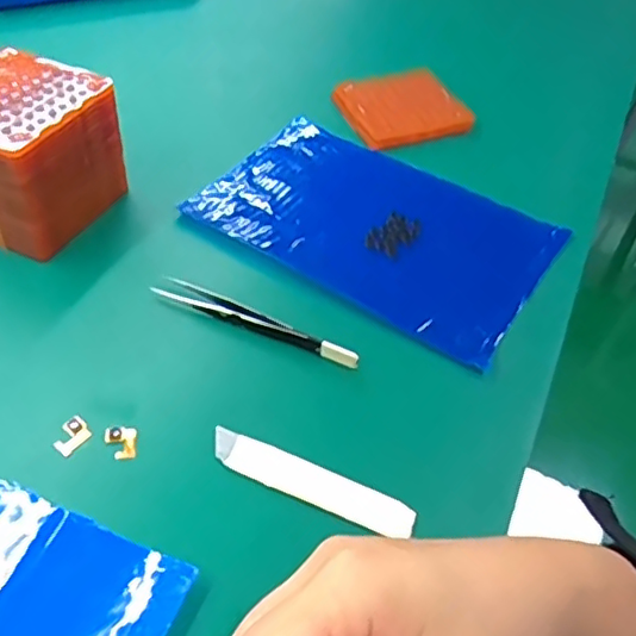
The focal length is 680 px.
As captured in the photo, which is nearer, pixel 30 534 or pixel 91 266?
pixel 30 534

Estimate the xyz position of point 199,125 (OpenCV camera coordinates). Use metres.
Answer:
(-0.098, -0.159, 0.563)

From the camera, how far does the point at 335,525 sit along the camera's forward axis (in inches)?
12.26

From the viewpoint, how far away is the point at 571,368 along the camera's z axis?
1542mm

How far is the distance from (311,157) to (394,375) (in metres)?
0.20

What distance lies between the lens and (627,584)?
248 mm

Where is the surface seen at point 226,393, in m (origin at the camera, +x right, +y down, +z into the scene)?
(-0.048, 0.040, 0.355)

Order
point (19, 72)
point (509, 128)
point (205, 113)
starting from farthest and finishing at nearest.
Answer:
point (509, 128)
point (205, 113)
point (19, 72)

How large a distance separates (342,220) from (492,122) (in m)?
1.06

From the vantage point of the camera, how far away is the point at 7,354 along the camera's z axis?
362 mm

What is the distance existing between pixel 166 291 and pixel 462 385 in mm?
179

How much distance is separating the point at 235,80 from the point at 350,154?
14.8 centimetres

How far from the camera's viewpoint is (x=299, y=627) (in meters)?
0.19

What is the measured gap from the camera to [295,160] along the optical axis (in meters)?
0.50

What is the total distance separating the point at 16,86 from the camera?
0.40 metres

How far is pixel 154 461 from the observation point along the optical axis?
329mm

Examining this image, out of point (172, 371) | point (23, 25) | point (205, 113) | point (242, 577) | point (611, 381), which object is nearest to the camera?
point (242, 577)

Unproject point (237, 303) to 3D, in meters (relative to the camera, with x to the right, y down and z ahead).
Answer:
(-0.046, -0.009, 0.390)

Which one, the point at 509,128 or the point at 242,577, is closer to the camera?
the point at 242,577

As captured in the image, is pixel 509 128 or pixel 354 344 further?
pixel 509 128

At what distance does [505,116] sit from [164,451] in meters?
1.22

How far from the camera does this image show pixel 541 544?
0.802 feet

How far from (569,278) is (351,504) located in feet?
0.67
